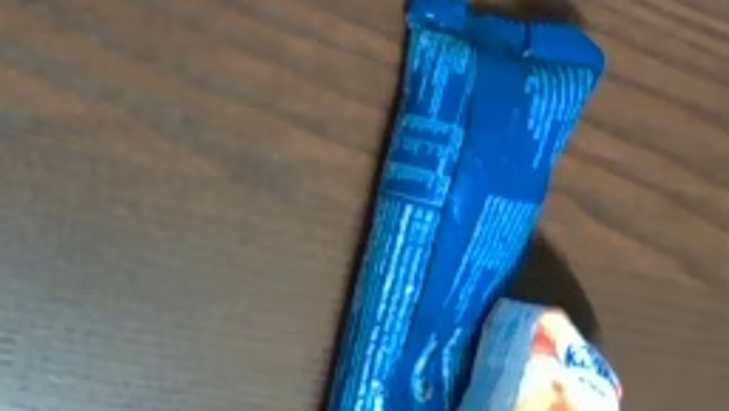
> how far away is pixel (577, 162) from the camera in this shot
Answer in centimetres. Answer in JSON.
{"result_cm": 32.0}
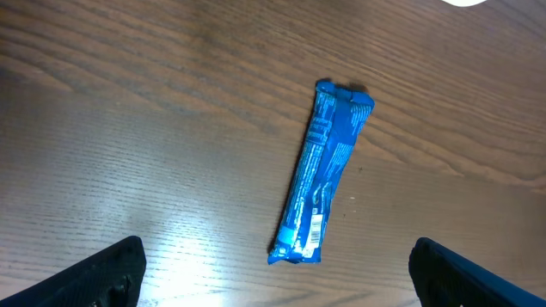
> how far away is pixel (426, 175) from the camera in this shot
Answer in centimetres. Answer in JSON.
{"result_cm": 34.9}
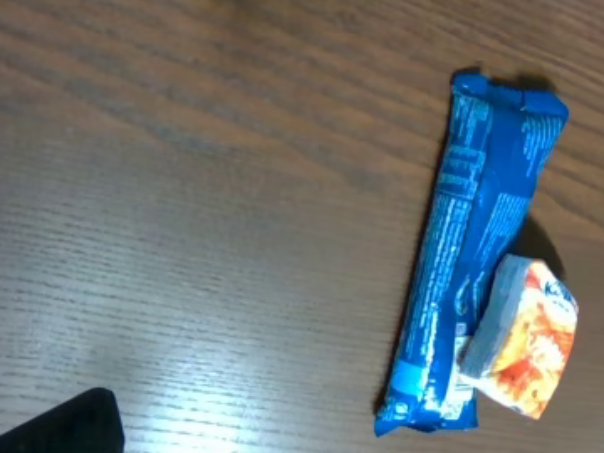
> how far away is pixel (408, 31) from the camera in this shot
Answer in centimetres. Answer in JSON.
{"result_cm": 26.6}
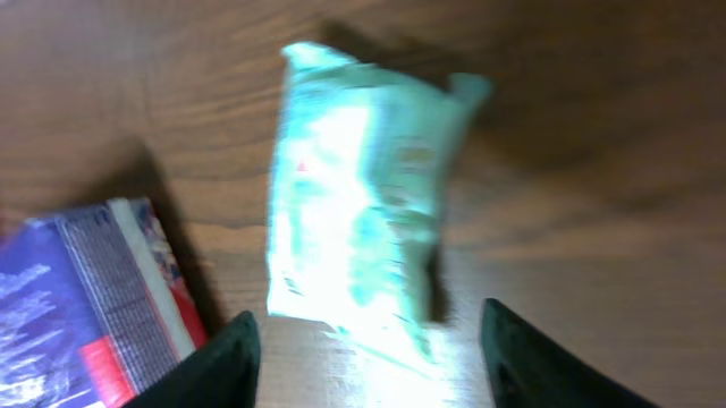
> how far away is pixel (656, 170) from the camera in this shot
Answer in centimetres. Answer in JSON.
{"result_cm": 13.2}
